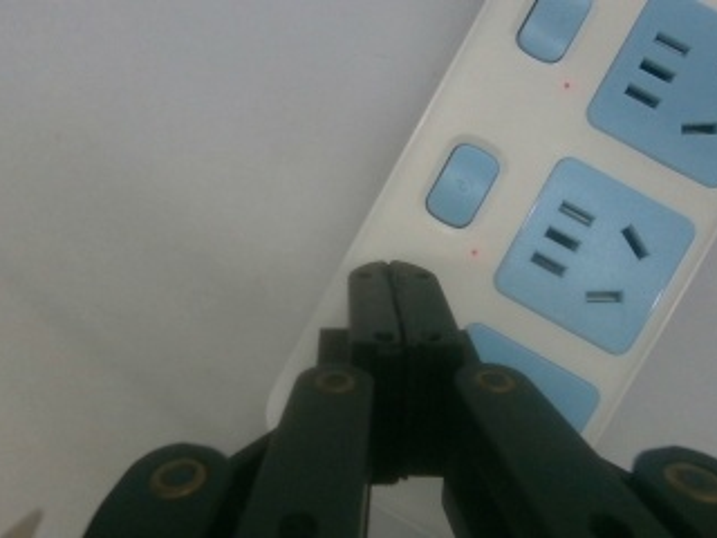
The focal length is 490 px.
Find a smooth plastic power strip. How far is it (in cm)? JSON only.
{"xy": [612, 101], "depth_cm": 10.8}
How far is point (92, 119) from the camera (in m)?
0.14
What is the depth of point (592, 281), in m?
0.11
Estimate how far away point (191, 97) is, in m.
0.14
